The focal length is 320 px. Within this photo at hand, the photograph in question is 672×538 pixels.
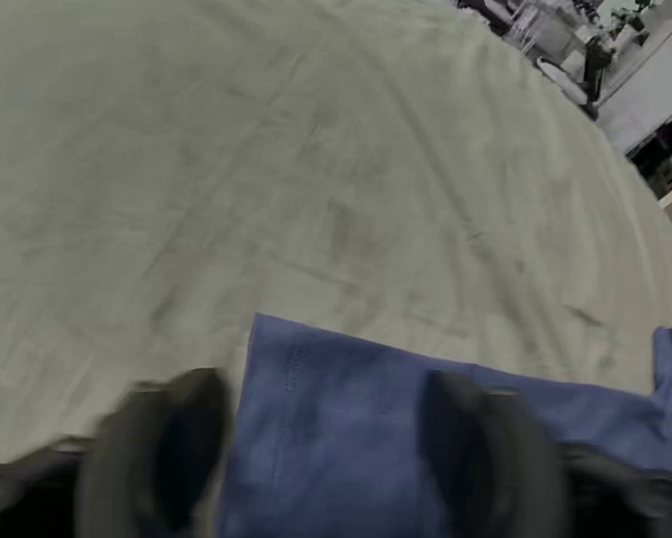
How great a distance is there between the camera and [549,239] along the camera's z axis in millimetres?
222

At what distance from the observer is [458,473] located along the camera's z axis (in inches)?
2.89

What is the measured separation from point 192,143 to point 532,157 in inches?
12.55

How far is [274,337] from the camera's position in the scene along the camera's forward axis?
12.2cm

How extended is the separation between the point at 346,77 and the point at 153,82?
13.5 cm

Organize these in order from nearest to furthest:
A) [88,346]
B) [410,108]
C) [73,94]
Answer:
[88,346], [73,94], [410,108]

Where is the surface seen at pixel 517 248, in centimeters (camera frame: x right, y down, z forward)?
(12.6, -1.2, 19.6)

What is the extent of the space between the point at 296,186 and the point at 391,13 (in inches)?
13.96

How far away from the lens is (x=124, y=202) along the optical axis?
4.43 inches

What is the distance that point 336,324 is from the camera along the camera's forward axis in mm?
130

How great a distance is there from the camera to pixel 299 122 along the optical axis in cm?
16.5

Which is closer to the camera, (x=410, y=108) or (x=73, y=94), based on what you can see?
(x=73, y=94)

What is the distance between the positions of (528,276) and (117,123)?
26.1 cm

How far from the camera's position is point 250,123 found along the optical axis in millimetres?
153

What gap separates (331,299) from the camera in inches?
5.21

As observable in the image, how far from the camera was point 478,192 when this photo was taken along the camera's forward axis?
0.203 metres

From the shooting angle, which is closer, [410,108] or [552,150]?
[410,108]

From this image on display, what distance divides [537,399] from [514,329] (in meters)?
0.048

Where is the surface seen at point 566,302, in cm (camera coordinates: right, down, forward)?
(17.4, 3.0, 19.9)

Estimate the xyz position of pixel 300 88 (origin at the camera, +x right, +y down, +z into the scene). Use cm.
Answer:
(-2.3, -11.5, 17.9)

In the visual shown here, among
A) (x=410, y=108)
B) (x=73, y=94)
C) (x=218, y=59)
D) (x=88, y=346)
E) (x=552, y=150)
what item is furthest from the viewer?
(x=552, y=150)

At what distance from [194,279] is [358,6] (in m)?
0.374

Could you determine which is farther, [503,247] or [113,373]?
[503,247]
